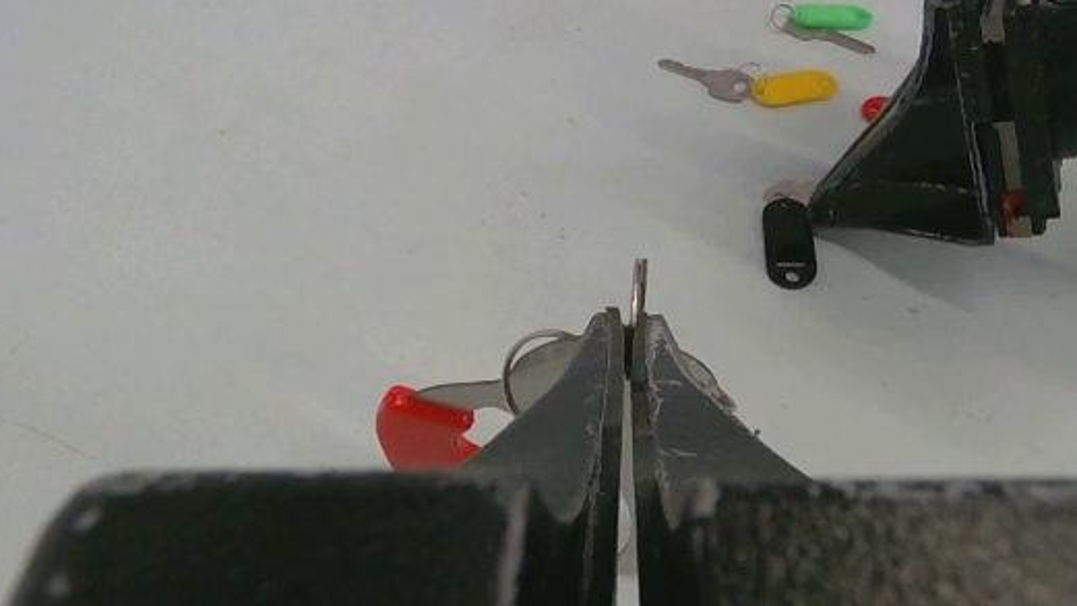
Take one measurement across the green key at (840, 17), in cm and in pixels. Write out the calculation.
True size ~ 5.0 cm
Edge pixels: (788, 17), (871, 17)
Size in the image = 871 - 788 = 83 px
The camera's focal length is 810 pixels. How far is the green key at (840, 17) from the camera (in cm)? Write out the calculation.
Depth = focal length * true size / size in the image = 810 * 5.0 / 83 = 48.8 cm
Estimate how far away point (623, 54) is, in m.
0.451
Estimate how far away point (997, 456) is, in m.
0.303
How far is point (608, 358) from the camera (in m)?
0.115
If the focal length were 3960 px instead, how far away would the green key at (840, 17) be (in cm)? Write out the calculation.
Depth = focal length * true size / size in the image = 3960 * 5.0 / 83 = 238.6 cm
